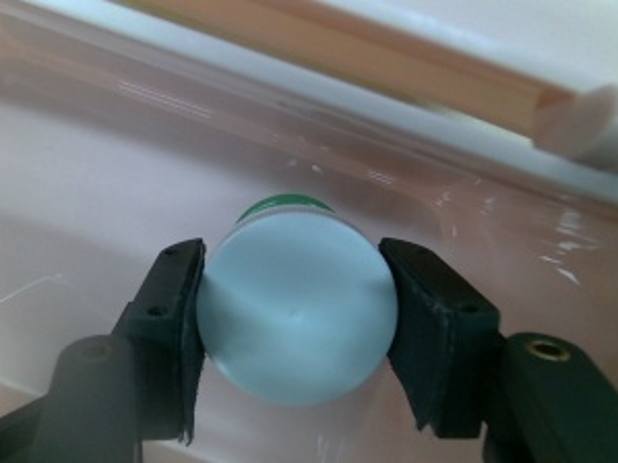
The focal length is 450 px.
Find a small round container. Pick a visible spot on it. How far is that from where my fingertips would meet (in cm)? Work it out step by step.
Where the fingertips would meet: pixel (287, 273), depth ≈ 11.2 cm
Small round container: pixel (296, 294), depth ≈ 8.7 cm
Ahead = object depth - fingertip depth = 8.7 - 11.2 = -2.5 cm
Right of the fingertips ≈ 0.0 cm
Down from the fingertips ≈ 0.3 cm
Straight-line distance = sqrt(ahead^2 + right^2 + down^2) = sqrt((-2.5)^2 + 0.0^2 + 0.3^2) = 2.5 cm
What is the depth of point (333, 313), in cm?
8.7
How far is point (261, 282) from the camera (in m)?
0.088
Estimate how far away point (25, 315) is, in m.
0.203
